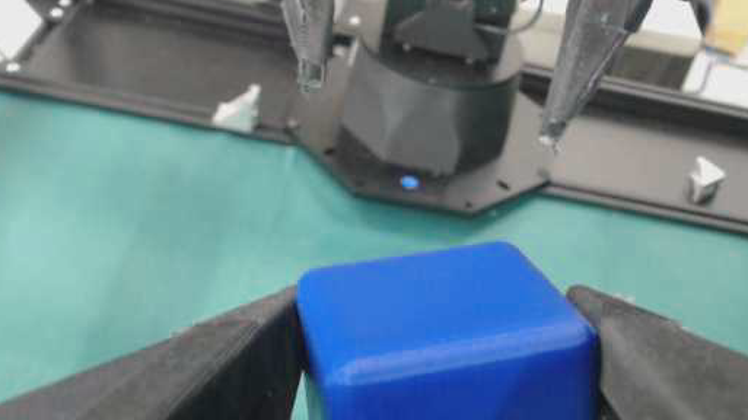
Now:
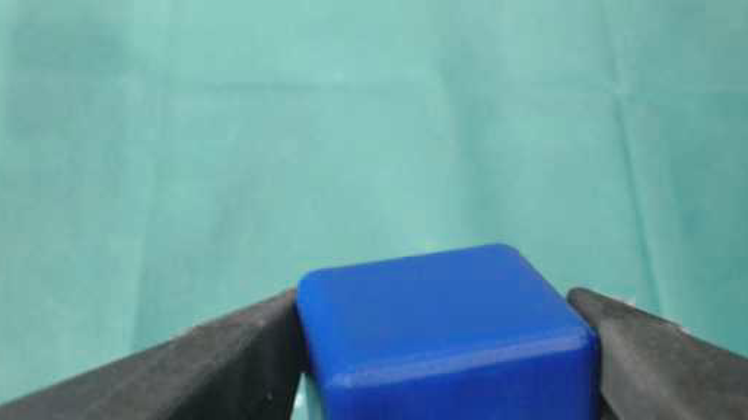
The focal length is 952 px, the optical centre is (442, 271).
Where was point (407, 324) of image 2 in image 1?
moved
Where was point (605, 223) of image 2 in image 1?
out of view
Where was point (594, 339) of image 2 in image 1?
on the gripper
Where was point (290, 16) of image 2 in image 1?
hidden
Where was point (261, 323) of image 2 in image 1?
on the gripper
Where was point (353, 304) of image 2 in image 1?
moved
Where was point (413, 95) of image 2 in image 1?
out of view
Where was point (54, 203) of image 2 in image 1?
out of view
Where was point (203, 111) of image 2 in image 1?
out of view
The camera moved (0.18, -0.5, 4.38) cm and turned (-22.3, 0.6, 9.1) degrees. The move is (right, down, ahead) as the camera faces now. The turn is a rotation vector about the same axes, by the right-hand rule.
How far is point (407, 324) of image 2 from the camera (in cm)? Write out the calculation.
In image 1: it moved, so can't triangulate
Depth by eye ≈ 13.2 cm
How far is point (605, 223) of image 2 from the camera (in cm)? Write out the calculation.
In image 1: out of view, so can't triangulate
Depth by eye ≈ 45.7 cm
